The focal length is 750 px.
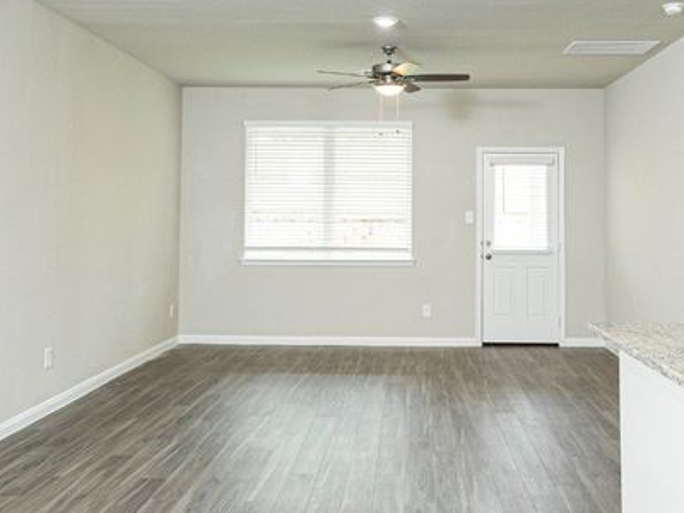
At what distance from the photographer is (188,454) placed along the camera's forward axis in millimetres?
4158

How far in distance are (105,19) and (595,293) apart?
17.4 ft

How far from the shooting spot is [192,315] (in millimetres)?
8092

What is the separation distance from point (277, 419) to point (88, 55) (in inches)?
119

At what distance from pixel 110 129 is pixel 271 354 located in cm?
262

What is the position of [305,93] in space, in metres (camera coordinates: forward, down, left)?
(7.94, -1.68, 0.35)

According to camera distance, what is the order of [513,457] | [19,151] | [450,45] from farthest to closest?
1. [450,45]
2. [19,151]
3. [513,457]

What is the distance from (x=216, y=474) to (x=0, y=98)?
2505 millimetres

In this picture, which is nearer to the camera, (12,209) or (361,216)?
(12,209)

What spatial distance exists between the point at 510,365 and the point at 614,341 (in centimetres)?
427

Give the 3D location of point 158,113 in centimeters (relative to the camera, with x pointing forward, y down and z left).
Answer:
(734, -134, 171)

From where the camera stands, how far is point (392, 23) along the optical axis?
5227 millimetres

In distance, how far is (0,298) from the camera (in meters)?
4.53

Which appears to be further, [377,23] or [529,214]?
[529,214]

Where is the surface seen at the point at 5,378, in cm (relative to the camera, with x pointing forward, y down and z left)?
(458, 73, 197)

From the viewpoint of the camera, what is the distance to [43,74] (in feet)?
16.5

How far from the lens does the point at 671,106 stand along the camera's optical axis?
5763 mm

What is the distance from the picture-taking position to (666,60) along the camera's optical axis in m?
5.88

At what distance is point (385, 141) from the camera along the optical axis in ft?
26.0

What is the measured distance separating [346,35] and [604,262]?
3.83 metres

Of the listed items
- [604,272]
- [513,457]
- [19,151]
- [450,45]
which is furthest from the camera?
[604,272]

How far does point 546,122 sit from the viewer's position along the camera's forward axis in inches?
306

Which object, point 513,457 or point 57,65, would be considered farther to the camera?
point 57,65
